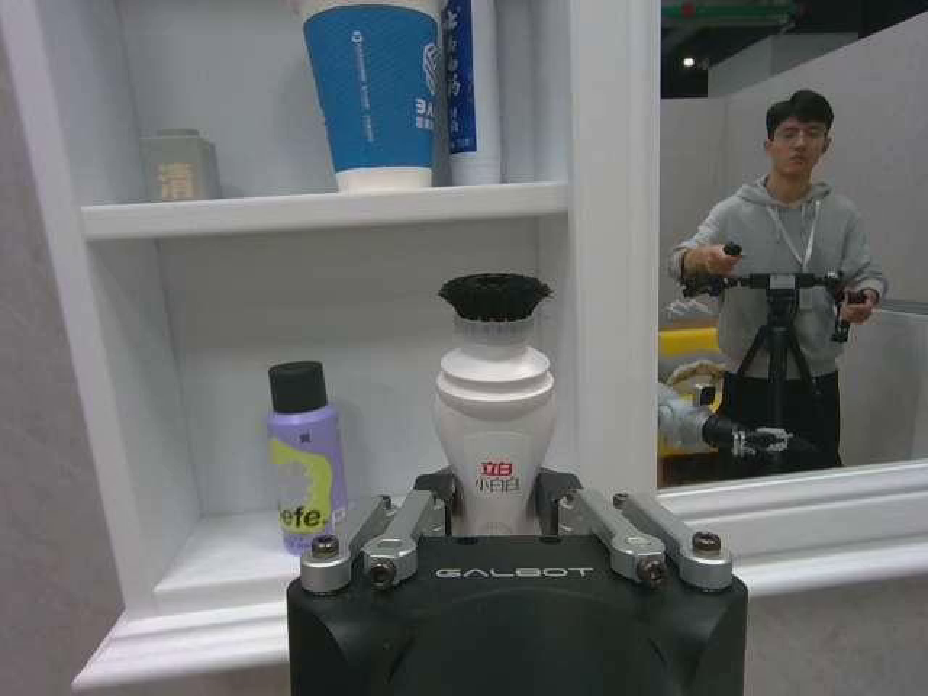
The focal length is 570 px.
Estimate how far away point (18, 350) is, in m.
0.340
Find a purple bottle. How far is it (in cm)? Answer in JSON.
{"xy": [305, 438], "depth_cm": 30.6}
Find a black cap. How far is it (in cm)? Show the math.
Pixel: (297, 383)
Opposite edges: (272, 391), (323, 383)
Size in the image = sqrt((323 - 272)^2 + (391 - 383)^2) = 52 px
Actual size: about 2.7 cm
Distance = focal length * actual size / size in the image = 570 * 2.7 / 52 = 29.6 cm
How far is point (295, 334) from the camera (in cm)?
35.6
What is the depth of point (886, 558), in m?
0.356
